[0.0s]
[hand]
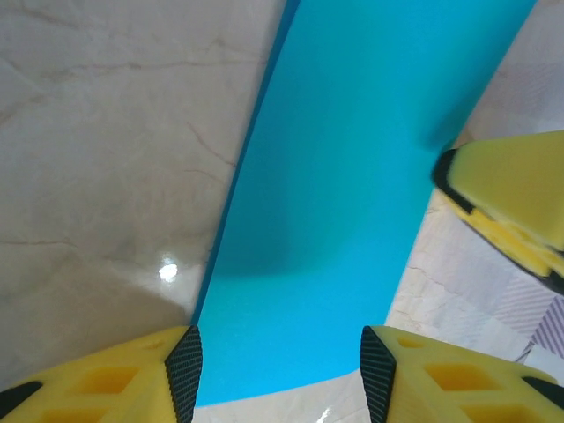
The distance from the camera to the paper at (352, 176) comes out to 11.0 centimetres.
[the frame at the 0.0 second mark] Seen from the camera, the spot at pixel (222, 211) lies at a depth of 8.5 centimetres.
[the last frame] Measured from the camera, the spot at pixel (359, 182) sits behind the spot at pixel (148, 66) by 5.0 centimetres.
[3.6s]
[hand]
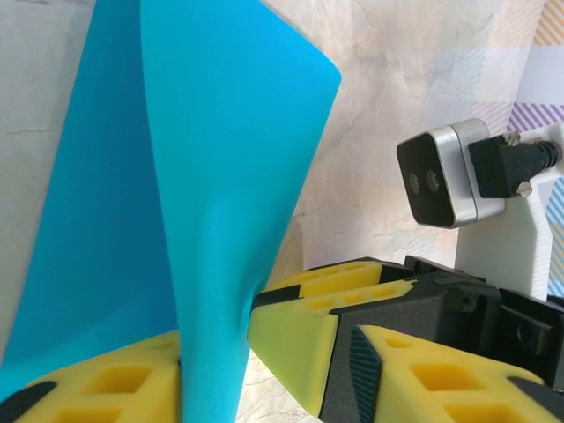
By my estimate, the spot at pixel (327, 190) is 18.1 centimetres from the camera.
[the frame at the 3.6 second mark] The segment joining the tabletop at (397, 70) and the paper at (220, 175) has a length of 14.3 centimetres.
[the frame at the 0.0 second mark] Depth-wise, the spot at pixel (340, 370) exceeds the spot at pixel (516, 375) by 9.8 centimetres.
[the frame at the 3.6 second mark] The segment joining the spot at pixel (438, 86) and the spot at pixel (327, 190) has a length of 15.2 centimetres.
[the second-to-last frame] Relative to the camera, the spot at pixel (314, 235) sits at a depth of 11.0 centimetres.
